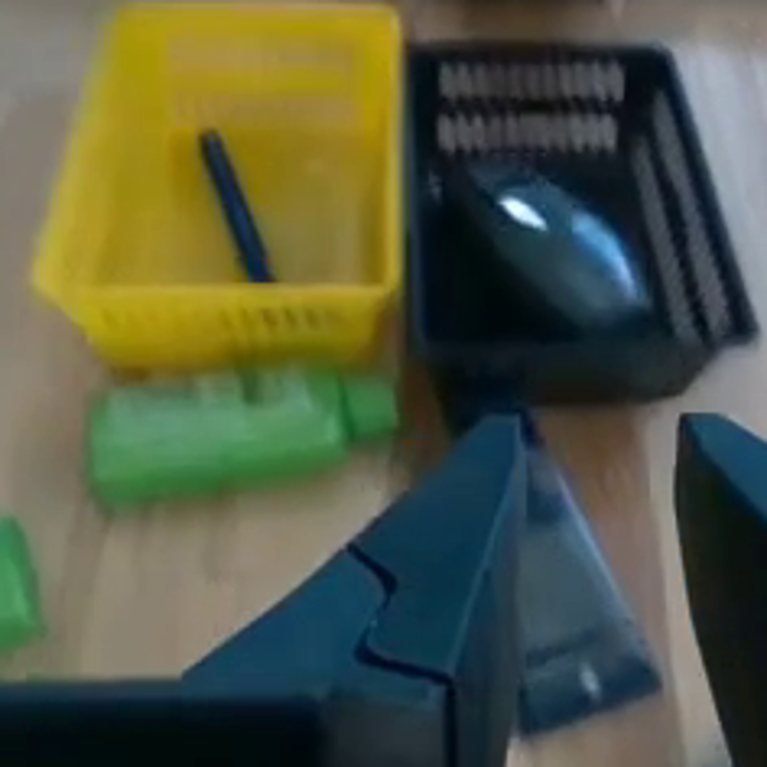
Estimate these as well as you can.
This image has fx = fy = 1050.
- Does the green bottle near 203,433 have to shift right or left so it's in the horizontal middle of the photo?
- Right
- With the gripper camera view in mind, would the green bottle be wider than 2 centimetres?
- Yes
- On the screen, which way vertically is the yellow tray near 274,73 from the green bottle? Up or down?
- Up
